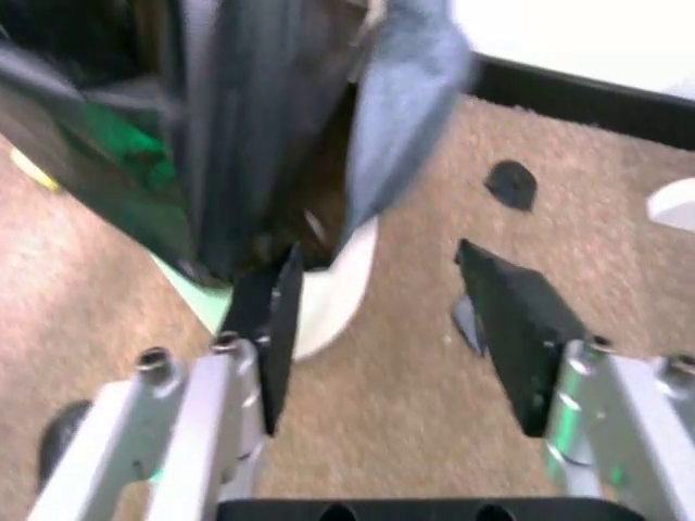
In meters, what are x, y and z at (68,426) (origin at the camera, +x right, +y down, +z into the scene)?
(-0.263, 0.117, 0.336)

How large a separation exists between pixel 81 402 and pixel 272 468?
0.206m

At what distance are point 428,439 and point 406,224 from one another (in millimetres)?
183

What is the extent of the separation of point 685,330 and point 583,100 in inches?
9.41

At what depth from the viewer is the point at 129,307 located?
0.403m

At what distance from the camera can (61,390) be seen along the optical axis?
14.38 inches

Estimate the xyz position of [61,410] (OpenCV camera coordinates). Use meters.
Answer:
(-0.287, 0.112, 0.356)

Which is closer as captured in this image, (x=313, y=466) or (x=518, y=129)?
(x=313, y=466)

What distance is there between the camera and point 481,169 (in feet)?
1.471

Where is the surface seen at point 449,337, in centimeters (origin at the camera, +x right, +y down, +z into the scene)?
(11.0, 5.7, 36.7)

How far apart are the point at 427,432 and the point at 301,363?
0.133m

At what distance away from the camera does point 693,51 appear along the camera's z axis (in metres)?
0.398

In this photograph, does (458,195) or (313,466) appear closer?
(313,466)

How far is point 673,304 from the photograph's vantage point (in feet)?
1.216

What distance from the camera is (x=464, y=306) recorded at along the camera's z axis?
372 mm

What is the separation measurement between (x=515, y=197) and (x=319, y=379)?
0.286m

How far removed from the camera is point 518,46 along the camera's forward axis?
0.450m

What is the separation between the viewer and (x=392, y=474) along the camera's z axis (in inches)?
12.63

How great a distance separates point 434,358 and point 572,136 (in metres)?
0.312

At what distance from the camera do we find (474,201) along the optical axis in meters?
0.430

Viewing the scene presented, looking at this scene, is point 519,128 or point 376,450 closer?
point 376,450
